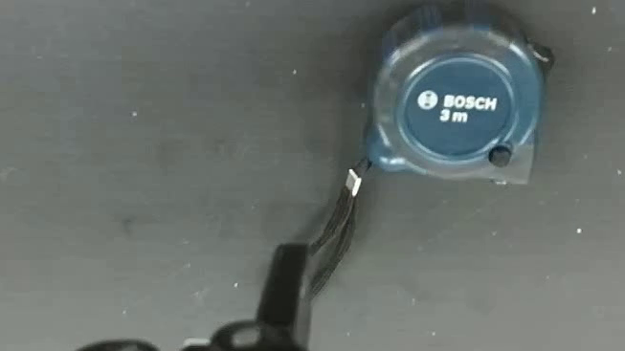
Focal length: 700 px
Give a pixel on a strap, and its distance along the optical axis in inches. (341,217), 11.7 inches
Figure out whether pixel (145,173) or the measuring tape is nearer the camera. the measuring tape
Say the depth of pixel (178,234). 12.2 inches
